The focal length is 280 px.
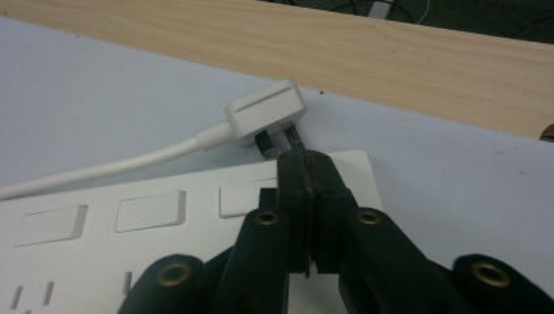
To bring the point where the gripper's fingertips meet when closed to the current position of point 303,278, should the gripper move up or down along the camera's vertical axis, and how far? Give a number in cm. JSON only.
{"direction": "down", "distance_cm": 2.6}

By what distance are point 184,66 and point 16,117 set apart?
116mm

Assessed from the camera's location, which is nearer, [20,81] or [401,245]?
[401,245]

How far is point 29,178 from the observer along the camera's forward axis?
0.161 metres

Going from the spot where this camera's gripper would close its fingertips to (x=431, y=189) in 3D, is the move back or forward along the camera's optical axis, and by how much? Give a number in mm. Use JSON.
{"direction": "forward", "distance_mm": 18}

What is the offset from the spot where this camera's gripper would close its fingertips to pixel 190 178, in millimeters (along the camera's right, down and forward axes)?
(-46, 1, 9)

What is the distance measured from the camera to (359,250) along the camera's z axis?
0.207 ft

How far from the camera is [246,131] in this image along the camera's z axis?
0.123 meters

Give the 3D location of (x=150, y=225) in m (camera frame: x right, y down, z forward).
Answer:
(-0.049, 0.027, 0.112)

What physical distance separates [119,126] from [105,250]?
0.087 m

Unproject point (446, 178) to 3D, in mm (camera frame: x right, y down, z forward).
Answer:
(79, 10, 131)

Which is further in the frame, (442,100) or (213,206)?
(442,100)

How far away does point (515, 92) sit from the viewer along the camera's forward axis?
17.5cm

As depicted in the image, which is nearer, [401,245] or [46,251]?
[401,245]

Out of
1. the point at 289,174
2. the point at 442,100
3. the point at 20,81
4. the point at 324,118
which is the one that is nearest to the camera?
the point at 289,174

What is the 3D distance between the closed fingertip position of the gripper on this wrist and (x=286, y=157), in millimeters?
19

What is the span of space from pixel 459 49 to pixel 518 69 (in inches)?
1.47

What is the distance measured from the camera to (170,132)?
0.164 meters

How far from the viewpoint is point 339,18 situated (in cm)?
22.4

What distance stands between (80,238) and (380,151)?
140 millimetres

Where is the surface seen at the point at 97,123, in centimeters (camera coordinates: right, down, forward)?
(-11.1, -2.1, 17.5)

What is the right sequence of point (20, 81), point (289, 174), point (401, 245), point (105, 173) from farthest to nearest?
point (20, 81) > point (105, 173) > point (289, 174) > point (401, 245)

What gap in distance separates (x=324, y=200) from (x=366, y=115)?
9.3 centimetres

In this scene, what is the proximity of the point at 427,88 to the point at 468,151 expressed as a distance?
0.211ft

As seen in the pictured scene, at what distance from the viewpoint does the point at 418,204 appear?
127 mm

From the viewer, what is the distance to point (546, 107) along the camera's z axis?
0.167 m

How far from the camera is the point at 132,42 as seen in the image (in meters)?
0.239
